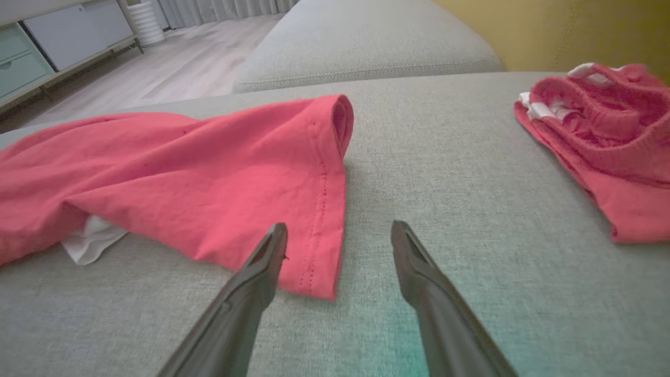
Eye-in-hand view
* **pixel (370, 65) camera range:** 48 centimetres
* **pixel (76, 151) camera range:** 19 centimetres
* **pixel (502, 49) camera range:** 51 centimetres
